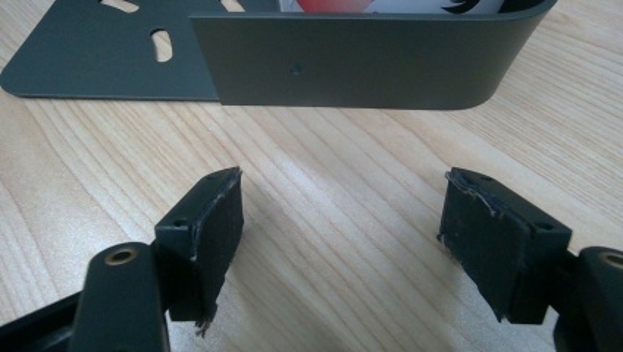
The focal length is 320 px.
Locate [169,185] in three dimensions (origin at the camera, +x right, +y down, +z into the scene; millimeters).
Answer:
(-51, 4, 115)

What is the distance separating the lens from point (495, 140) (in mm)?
123

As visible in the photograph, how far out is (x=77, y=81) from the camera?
0.459 ft

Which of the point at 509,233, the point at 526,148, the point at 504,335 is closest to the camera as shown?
the point at 509,233

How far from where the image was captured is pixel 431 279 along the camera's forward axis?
0.098 meters

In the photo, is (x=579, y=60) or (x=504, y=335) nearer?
(x=504, y=335)

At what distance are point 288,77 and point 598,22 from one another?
15.9 centimetres

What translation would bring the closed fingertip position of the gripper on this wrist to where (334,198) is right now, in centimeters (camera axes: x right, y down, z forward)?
(-0.1, 0.2, -0.1)

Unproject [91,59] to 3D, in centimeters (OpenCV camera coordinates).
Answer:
(-10.2, -5.4, 14.7)

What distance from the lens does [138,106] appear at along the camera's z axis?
0.134 metres

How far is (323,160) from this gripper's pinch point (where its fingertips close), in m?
0.015

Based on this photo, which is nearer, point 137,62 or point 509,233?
point 509,233

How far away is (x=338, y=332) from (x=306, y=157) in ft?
0.197

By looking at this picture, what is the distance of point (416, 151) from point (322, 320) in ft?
0.226

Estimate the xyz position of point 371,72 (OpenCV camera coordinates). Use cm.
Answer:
(2.2, -3.7, 11.5)

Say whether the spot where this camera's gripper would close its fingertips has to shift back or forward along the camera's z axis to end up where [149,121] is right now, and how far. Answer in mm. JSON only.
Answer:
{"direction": "forward", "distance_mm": 18}

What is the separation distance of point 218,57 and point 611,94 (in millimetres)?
160

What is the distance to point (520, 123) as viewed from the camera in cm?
12.6

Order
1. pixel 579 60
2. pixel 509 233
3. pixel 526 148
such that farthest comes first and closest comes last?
1. pixel 579 60
2. pixel 526 148
3. pixel 509 233

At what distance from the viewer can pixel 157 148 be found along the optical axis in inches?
4.85

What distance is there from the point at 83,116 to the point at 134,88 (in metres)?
0.023

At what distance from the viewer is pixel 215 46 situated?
0.107 meters

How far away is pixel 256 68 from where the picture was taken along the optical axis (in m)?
0.115

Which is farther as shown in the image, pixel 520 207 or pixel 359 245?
pixel 359 245

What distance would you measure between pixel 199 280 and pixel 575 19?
205mm

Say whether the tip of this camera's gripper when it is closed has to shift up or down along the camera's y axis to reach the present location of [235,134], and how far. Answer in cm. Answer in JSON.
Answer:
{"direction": "up", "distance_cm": 2.3}

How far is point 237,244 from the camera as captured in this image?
9.7cm
